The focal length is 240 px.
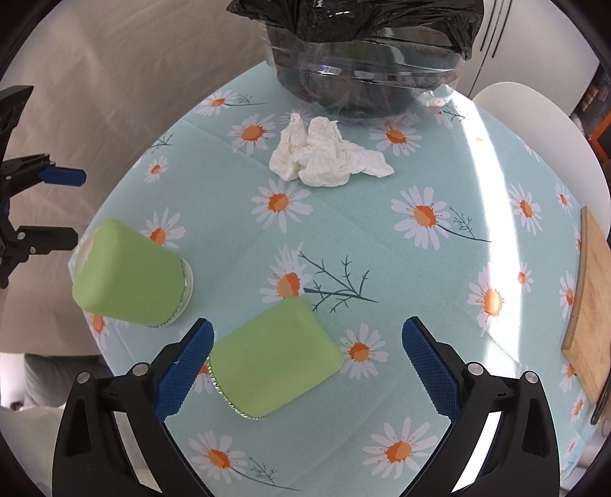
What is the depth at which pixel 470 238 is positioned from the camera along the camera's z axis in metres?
0.179

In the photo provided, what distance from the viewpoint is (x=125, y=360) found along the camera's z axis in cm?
17.4

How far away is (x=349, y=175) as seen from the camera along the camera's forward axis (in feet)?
0.629

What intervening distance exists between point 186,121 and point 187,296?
0.817ft

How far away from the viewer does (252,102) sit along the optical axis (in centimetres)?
25.9

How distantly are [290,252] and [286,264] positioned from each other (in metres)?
0.010

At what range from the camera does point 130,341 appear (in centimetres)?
18.0

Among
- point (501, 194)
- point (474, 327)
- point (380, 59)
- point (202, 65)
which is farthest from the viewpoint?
point (202, 65)

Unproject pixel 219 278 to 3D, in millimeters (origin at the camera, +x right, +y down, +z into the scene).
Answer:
(-73, 21, 191)

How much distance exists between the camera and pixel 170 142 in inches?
10.01

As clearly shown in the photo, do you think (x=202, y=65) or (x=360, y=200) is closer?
(x=360, y=200)

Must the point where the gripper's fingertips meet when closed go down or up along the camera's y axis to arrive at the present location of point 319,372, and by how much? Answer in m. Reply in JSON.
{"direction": "down", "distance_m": 0.042}

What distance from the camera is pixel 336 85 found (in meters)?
0.165

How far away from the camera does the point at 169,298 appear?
0.518ft

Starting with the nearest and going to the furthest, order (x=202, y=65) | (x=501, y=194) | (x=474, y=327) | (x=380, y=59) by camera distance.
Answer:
(x=380, y=59), (x=474, y=327), (x=501, y=194), (x=202, y=65)

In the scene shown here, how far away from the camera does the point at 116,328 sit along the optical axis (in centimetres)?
18.5

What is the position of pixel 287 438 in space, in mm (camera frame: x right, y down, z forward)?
(-14, 147, 146)

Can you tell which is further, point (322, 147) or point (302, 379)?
point (322, 147)

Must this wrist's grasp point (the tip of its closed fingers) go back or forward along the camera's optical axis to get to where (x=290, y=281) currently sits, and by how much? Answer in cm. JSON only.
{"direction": "forward", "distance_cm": 5.5}

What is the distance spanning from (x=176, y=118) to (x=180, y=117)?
11mm

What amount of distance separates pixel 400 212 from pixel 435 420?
0.610 ft

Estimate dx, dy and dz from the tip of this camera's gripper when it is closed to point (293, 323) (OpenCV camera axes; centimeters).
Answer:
(-0.8, 0.9, 2.0)

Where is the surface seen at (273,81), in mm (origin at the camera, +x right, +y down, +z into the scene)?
(-44, -249, 271)

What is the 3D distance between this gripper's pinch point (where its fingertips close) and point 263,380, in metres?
0.054

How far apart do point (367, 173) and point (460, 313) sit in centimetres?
15.1

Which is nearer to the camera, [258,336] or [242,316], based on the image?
[258,336]

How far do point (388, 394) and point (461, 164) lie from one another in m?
0.240
